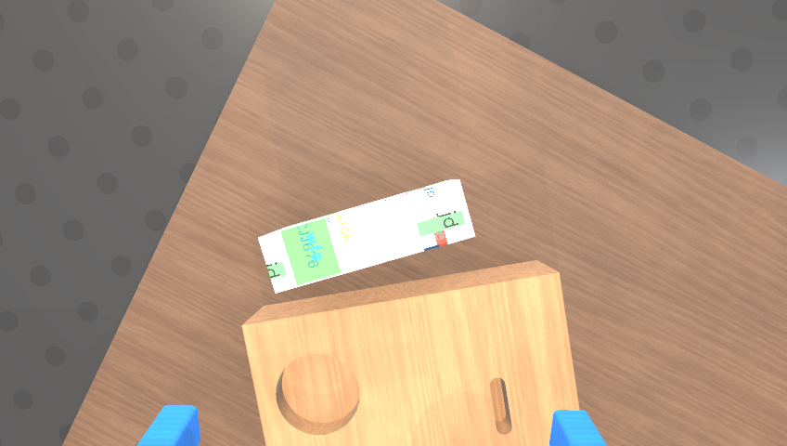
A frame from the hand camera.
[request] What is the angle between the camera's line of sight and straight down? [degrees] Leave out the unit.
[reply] 5
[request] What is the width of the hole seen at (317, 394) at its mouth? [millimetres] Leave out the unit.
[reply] 29
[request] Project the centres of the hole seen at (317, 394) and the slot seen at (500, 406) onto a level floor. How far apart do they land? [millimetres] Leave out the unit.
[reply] 63
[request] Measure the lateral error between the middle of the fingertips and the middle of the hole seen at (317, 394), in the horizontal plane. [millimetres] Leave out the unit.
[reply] 25
